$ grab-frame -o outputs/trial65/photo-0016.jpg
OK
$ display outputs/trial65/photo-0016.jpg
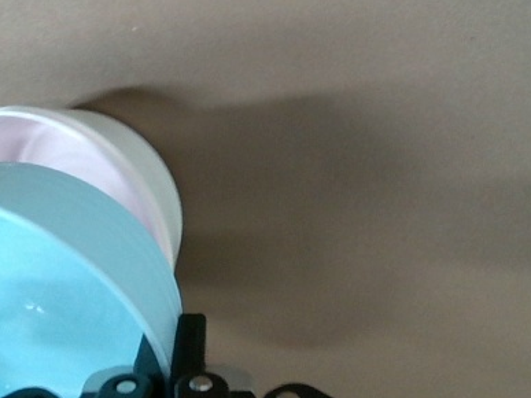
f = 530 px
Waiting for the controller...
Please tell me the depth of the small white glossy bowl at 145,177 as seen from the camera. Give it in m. 0.206 metres
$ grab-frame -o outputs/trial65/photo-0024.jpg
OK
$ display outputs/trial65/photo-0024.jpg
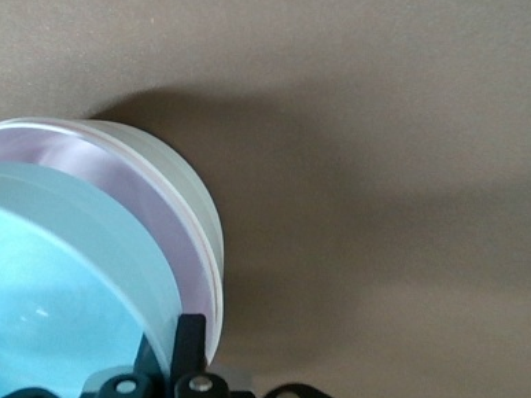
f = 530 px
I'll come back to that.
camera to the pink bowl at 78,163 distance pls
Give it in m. 0.188 metres
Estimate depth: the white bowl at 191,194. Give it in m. 0.185 metres
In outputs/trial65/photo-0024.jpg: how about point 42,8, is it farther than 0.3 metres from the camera No
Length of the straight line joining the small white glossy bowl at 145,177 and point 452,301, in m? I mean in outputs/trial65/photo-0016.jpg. 0.139 metres
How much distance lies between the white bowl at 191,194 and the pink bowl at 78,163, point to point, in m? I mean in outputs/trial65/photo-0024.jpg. 0.044 metres
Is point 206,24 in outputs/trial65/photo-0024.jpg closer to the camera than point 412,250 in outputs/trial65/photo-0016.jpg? Yes
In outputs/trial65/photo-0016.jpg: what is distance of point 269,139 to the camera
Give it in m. 0.225 metres
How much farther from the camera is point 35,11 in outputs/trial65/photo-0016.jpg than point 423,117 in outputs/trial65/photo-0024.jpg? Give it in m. 0.037 metres
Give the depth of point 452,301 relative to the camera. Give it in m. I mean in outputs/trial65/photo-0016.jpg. 0.238 metres
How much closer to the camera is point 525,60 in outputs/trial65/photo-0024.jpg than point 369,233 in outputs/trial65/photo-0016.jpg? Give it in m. 0.059 metres
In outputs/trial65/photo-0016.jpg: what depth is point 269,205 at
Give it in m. 0.236 metres
